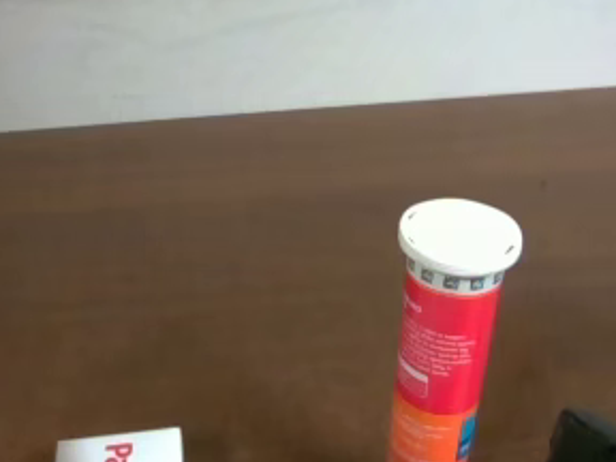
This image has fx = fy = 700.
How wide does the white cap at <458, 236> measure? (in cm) approximately 3.4 centimeters
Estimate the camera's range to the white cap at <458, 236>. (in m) approximately 0.200 meters
